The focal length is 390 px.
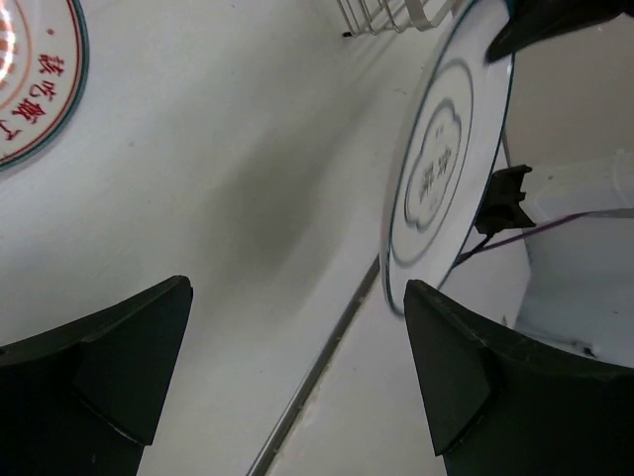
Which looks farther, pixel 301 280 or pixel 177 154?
pixel 301 280

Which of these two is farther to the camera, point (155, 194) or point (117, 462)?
point (155, 194)

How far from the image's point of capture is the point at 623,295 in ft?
3.499

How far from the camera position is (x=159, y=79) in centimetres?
29.9

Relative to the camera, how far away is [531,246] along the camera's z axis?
106.9 cm

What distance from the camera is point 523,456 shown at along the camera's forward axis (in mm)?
69

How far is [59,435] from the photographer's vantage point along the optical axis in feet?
0.248

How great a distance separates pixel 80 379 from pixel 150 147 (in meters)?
0.250

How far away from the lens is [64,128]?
0.836 ft

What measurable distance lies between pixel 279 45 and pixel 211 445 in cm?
38.9

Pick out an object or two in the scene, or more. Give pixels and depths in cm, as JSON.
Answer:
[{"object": "orange-red plate", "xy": [30, 80], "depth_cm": 23.8}]

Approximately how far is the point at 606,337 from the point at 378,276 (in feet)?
3.920

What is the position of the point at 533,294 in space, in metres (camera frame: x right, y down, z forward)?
(0.724, 0.169, 1.248)

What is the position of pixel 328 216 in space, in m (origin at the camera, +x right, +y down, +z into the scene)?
(0.022, -0.029, 0.452)

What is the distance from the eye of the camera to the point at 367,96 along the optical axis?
490 mm

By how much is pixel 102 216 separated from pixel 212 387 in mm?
180

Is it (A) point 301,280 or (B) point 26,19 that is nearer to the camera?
(B) point 26,19

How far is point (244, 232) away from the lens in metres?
0.368
